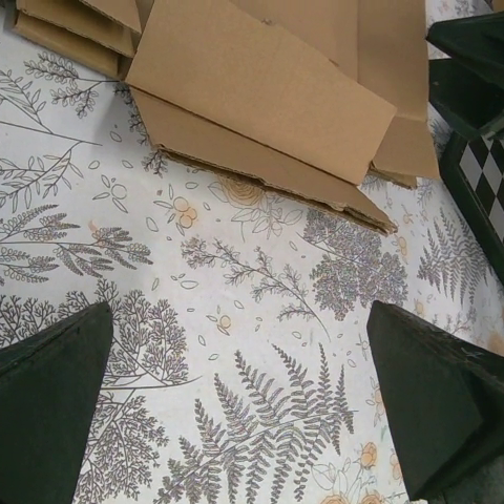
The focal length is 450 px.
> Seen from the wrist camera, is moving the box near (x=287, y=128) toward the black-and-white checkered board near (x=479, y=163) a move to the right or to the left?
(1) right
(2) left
1
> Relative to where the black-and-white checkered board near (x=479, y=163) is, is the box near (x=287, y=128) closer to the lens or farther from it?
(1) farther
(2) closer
2
